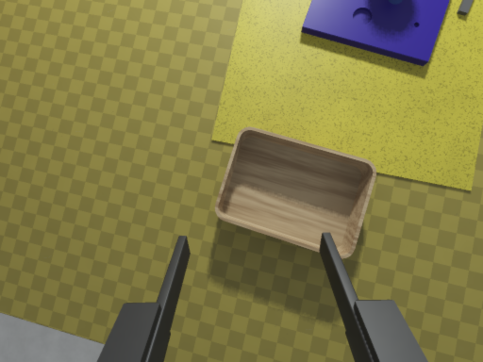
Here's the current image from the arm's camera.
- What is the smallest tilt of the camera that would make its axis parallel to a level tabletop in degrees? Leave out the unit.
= 83
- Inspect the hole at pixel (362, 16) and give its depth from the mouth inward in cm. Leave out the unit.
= 0.3
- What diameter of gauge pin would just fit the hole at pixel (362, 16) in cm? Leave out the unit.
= 2.0
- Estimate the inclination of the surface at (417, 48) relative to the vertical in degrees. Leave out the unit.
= 90
